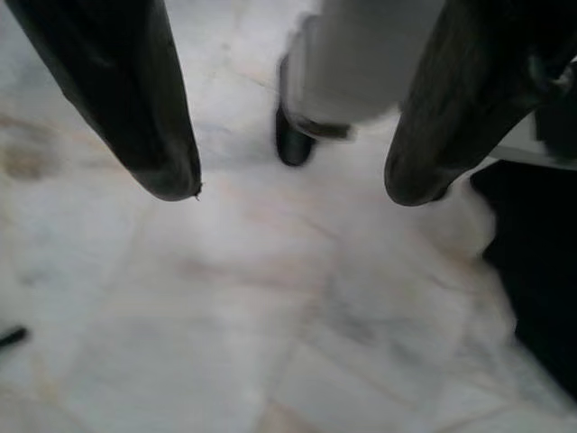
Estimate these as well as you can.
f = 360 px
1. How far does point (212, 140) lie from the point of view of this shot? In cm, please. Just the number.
60.0
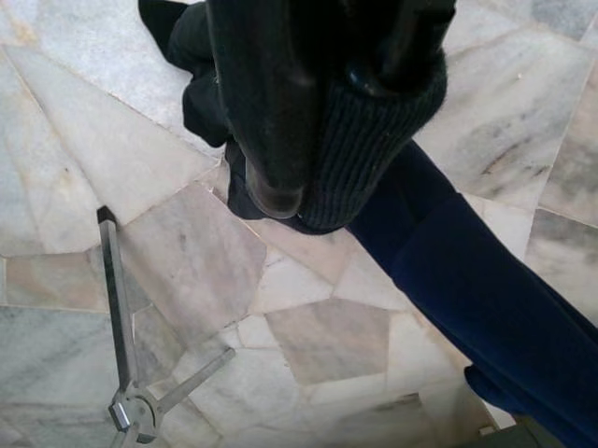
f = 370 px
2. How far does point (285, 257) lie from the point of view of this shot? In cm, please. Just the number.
78.3
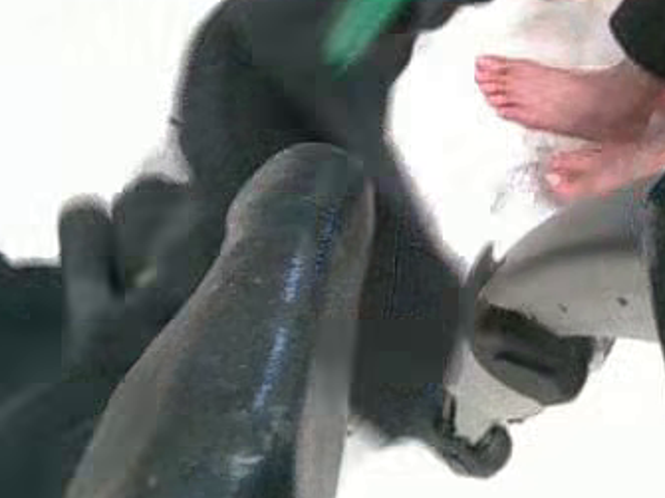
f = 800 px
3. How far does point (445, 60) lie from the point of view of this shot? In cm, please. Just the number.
96.8
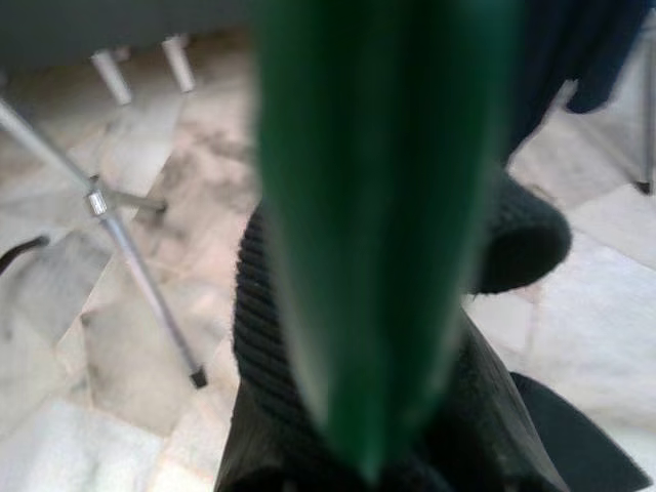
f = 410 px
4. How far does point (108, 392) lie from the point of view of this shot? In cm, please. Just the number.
75.9
